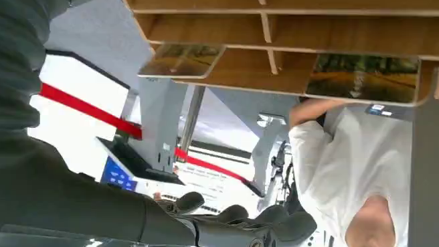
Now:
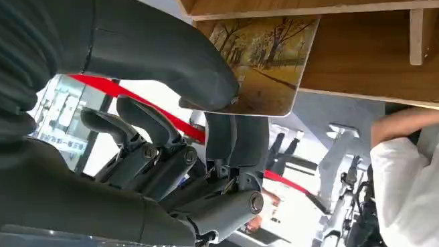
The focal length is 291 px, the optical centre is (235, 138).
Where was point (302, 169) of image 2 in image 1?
[237, 158]
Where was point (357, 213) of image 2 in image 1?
[288, 194]
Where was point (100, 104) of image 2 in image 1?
hidden
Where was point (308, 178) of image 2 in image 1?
[244, 166]
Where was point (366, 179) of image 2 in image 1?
[293, 161]
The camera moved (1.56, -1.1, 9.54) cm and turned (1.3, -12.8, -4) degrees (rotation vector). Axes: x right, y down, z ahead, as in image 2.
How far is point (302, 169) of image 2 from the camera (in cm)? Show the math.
In image 1: (237, 158)
Lens distortion: small
Without the rotation = (237, 158) rotated by (-1.3, 12.8, 4) degrees = (302, 168)
Disparity in y = 168 - 169 = -1 px, too small to triangulate
Estimated depth: about 751.5 cm
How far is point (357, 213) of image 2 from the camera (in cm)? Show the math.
In image 1: (288, 194)
Lens distortion: small
Without the rotation = (288, 194) rotated by (-1.3, 12.8, 4) degrees = (355, 211)
Disparity in x = 355 - 357 = -2 px, too small to triangulate
Estimated depth: about 185.9 cm
